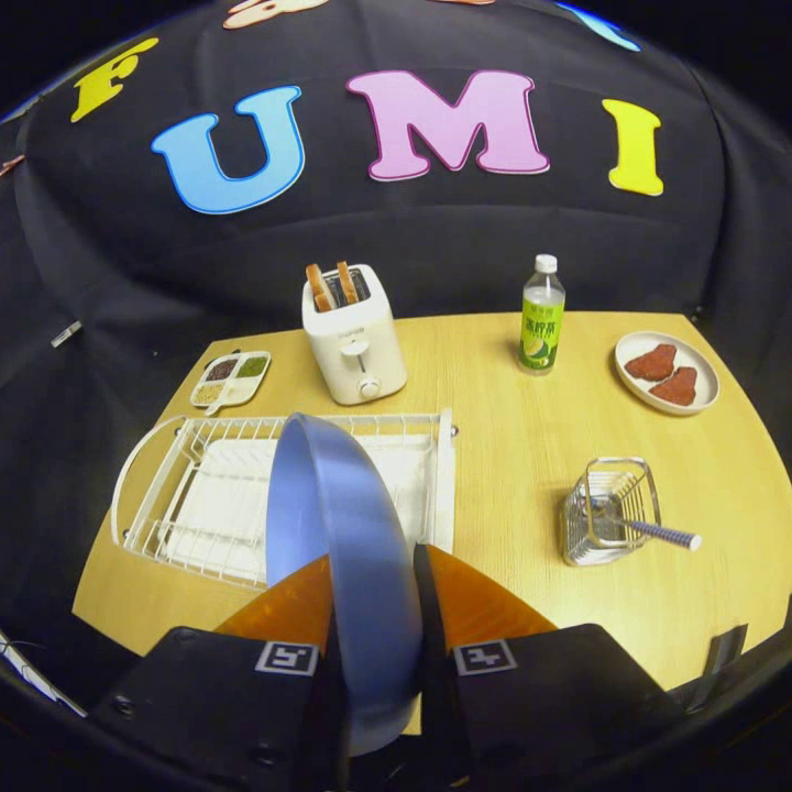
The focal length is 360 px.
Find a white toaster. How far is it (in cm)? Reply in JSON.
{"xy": [350, 331], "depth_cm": 45.1}
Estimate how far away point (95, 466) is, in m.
0.690
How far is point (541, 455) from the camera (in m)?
0.432
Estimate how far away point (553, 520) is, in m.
0.364
